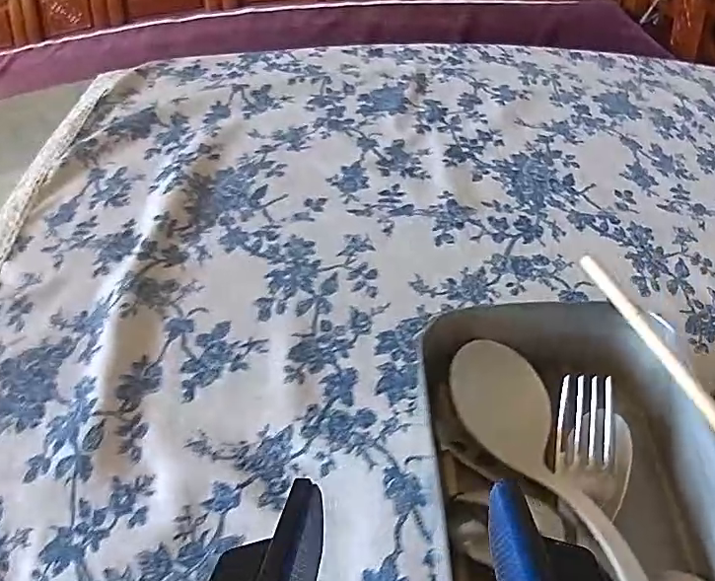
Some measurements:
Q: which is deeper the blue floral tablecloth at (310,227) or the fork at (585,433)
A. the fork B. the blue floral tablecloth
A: B
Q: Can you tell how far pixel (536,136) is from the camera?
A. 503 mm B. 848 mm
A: A
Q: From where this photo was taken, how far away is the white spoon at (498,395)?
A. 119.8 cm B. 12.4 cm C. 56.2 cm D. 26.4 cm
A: D
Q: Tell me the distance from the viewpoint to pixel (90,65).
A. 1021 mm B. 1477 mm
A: A
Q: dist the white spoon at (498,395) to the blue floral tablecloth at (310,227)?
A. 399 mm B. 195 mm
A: B
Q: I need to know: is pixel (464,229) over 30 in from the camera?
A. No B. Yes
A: A
